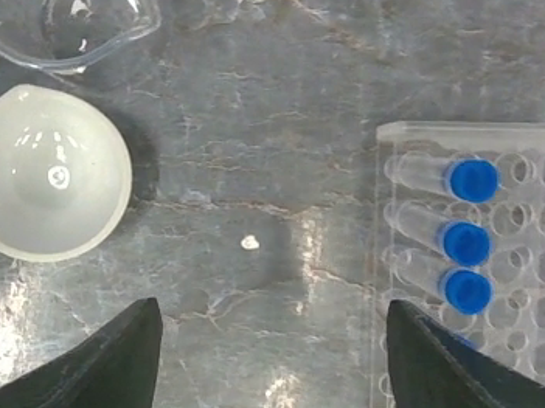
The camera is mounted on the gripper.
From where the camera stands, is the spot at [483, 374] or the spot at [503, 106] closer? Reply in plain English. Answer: The spot at [483, 374] is in front.
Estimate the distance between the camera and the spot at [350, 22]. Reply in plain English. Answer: The camera is 26.0 centimetres from the spot at [350, 22].
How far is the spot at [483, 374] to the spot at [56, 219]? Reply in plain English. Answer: Estimated: 18.8 centimetres.
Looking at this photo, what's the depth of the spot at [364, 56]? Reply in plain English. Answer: 26.1 centimetres, roughly.
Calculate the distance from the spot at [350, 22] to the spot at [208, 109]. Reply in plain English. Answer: 7.0 centimetres or so.
